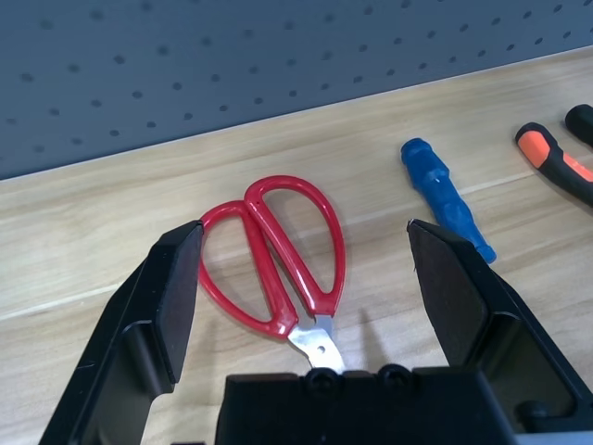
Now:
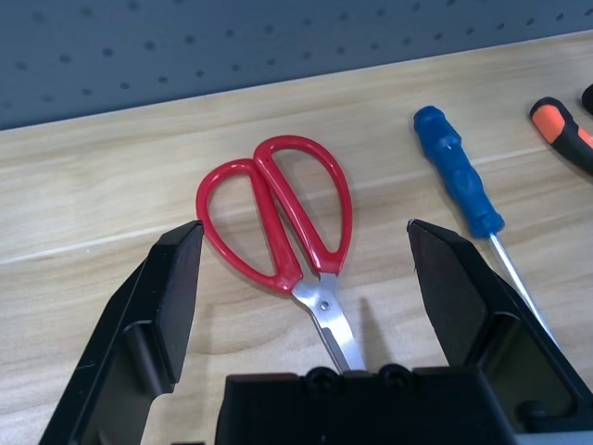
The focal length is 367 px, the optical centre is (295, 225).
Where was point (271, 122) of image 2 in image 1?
[261, 160]
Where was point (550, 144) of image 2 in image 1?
[537, 168]
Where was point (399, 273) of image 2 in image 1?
[394, 311]
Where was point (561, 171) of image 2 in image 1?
[550, 195]
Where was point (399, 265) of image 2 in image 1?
[393, 302]
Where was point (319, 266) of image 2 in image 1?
[314, 308]
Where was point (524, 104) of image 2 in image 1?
[510, 129]
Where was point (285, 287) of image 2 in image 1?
[281, 332]
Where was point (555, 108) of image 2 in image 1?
[539, 133]
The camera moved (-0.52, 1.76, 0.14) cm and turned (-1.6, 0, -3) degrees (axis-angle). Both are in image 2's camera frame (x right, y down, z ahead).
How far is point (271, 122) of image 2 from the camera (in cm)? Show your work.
In image 1: (261, 160)
Lens distortion: small
Corrected for the turn = (261, 160) rotated by (1.6, 0, 3) degrees = (265, 148)
Parallax in y = 148 - 122 = 26 px
Pixels from centre = 148 - 225 = -77 px
Depth = (focal length * move down - pixels from centre * move ahead) / parallax = (367 * 1.76 - (-77) * 0.14) / 26 = (645.92 - (-10.78)) / 26 = 656.7 / 26 = 25.3 cm
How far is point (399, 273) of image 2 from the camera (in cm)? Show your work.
In image 1: (394, 311)
Lens distortion: small
Corrected for the turn = (394, 311) rotated by (1.6, 0, 3) degrees = (389, 305)
Parallax in y = 305 - 273 = 32 px
Pixels from centre = 305 - 225 = 80 px
Depth = (focal length * move down - pixels from centre * move ahead) / parallax = (367 * 1.76 - 80 * 0.14) / 32 = (645.92 - 11.2) / 32 = 634.72 / 32 = 19.8 cm
